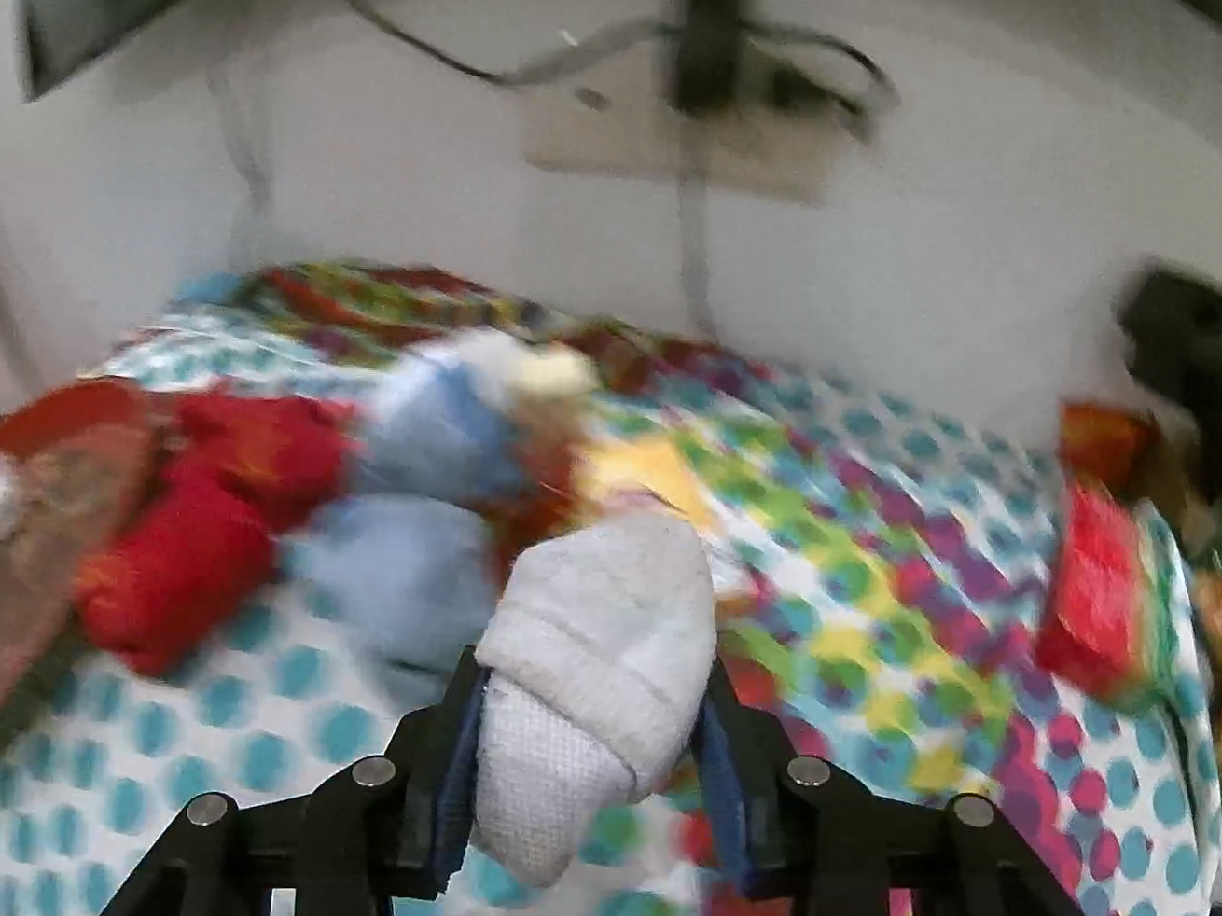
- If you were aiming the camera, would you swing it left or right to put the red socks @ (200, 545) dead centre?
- left
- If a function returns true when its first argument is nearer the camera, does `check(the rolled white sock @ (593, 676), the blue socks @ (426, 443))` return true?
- yes
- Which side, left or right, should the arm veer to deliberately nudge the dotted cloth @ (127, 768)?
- left
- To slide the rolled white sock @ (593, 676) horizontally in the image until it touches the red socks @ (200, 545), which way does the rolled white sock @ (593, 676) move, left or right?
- left
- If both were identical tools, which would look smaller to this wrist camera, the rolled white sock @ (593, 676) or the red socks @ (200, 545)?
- the red socks
